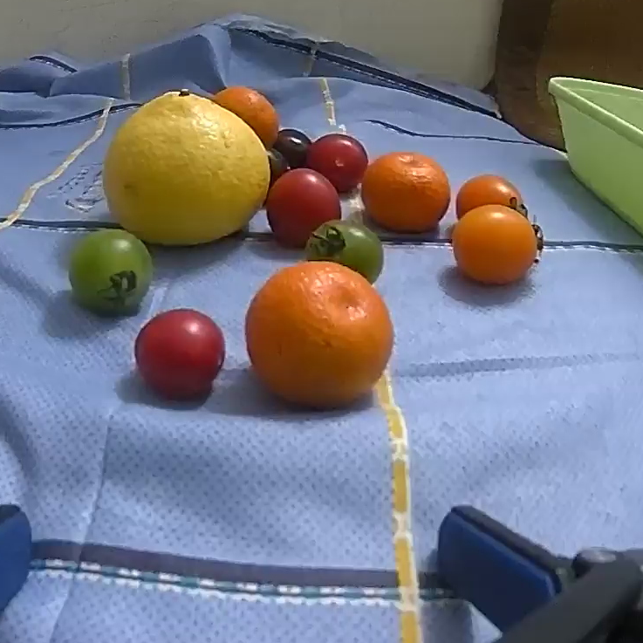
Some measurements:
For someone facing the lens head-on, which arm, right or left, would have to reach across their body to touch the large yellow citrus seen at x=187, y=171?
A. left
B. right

A

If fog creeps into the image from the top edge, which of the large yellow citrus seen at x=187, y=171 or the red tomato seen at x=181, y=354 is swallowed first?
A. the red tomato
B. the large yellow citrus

B

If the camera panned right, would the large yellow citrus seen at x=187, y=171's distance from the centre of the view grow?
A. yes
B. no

A

